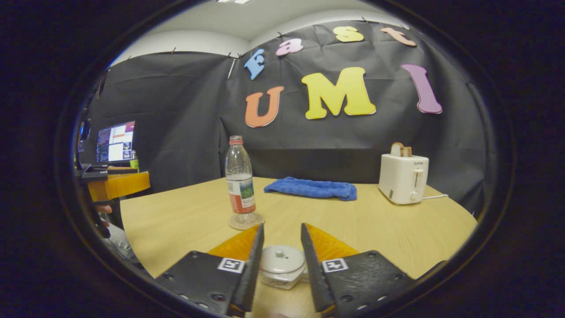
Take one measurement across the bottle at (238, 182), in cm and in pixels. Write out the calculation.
Real size ≈ 5.3 cm
Edges: (227, 183), (252, 181)
Size in pixels = √((252 − 227)² + (183 − 181)²) = 25 px
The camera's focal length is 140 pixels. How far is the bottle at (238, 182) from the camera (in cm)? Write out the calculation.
Distance = focal length × real size / size in pixels = 140 × 5.3 / 25 = 29.7 cm
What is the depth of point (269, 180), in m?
0.769
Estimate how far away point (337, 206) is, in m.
0.390
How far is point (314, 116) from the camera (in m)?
0.686
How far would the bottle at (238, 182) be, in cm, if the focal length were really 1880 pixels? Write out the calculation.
Distance = focal length × real size / size in pixels = 1880 × 5.3 / 25 = 398.6 cm
